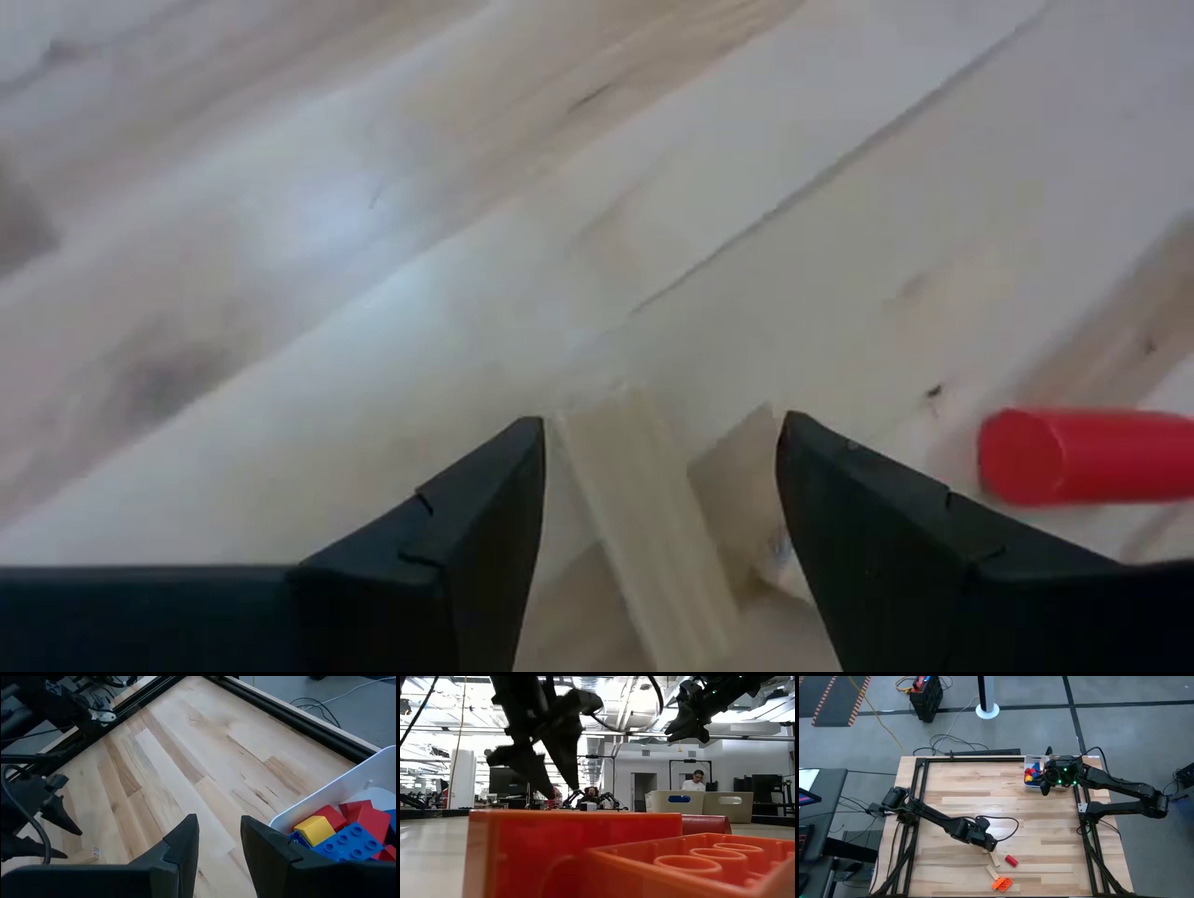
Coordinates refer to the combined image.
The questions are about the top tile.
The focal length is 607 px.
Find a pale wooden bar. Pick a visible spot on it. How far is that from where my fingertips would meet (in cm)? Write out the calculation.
Where the fingertips would meet: pixel (658, 448), depth ≈ 11.0 cm
Pale wooden bar: pixel (642, 533), depth ≈ 15.8 cm
Forward = object depth - fingertip depth = 15.8 - 11.0 = 4.8 cm
Right of the fingertips ≈ 0.0 cm
Down from the fingertips ≈ 3.1 cm
Straight-line distance = √(forward² + right² + down²) = √(4.8² + 0.0² + 3.1²) = 5.7 cm
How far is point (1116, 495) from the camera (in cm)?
17.3
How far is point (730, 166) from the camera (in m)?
0.170
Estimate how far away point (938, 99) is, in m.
0.190
